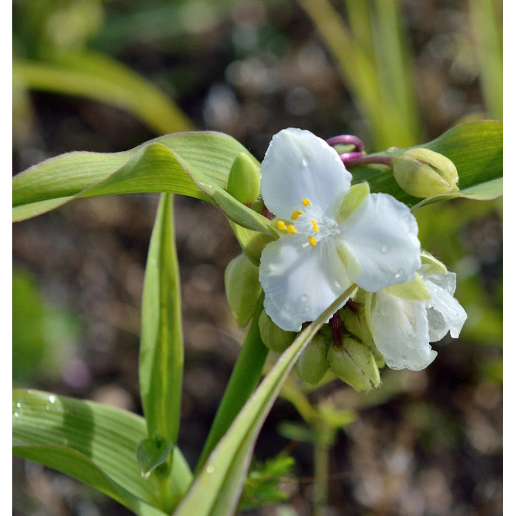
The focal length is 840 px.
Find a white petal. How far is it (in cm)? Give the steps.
Position in the image: (381, 243)
Opposite edges: (378, 193), (382, 287)
Size in the image = sqrt((382 - 378)^2 + (287 - 193)^2) = 94 px
True size: about 1.9 cm
Distance = focal length * true size / size in the image = 840 * 1.9 / 94 = 17.0 cm
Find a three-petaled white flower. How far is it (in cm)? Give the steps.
Position in the image: (326, 232)
Opposite edges: (289, 128), (343, 303)
Size in the image = sqrt((343 - 289)^2 + (303 - 128)^2) = 183 px
True size: about 3.7 cm
Distance = focal length * true size / size in the image = 840 * 3.7 / 183 = 17.0 cm
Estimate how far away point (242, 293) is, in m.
0.185
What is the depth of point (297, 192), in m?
0.172
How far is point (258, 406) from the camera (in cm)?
15.1
